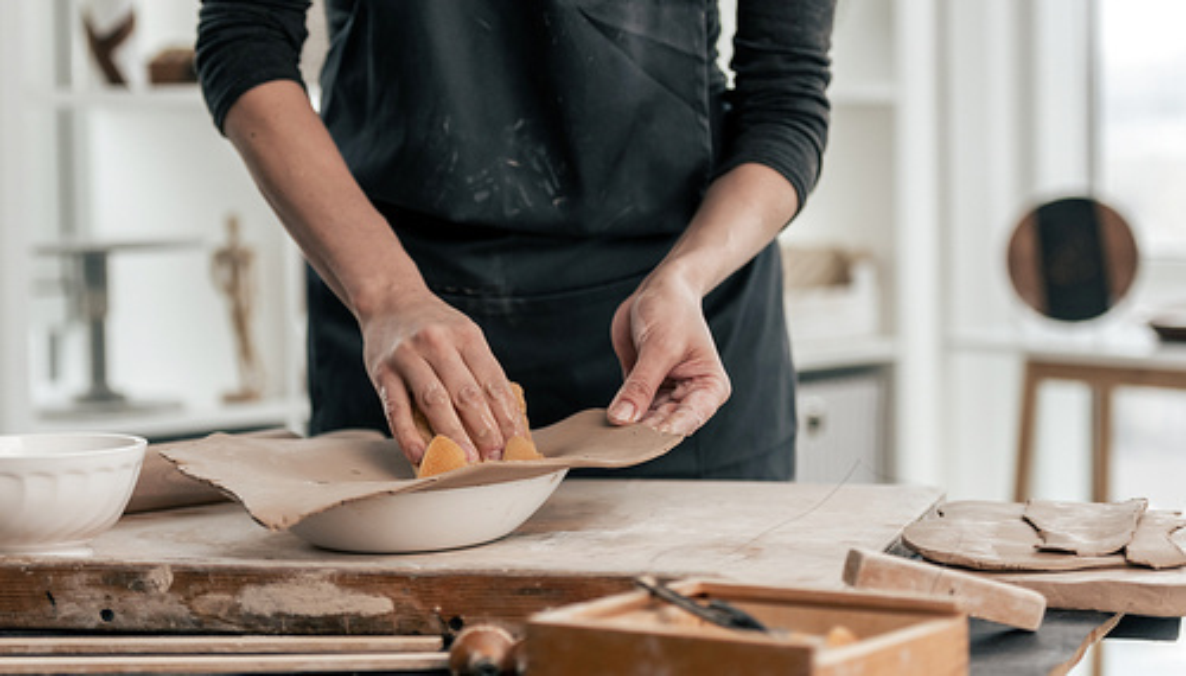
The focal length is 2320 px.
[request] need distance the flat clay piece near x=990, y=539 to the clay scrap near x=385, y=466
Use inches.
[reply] Somewhere around 17.7 in.
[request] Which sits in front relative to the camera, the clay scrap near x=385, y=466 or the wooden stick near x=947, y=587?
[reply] Closer: the wooden stick
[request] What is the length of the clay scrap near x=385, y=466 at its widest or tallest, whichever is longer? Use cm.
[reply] Looks like 37.0 cm.
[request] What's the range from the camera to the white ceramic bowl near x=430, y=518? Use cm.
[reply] The camera is 154.9 cm from the white ceramic bowl near x=430, y=518.
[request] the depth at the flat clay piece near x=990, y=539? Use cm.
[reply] Approximately 157.7 cm.
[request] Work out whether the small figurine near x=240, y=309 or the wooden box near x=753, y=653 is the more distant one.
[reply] The small figurine is the farther one.
